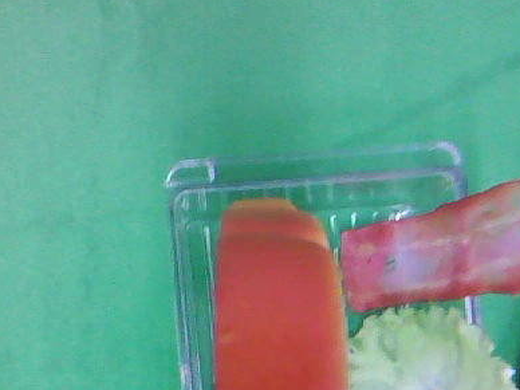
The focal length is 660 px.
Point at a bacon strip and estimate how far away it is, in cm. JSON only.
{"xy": [492, 240], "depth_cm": 27.3}
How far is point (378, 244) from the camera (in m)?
0.33
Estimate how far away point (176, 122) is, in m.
0.33
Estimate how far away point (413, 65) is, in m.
0.34
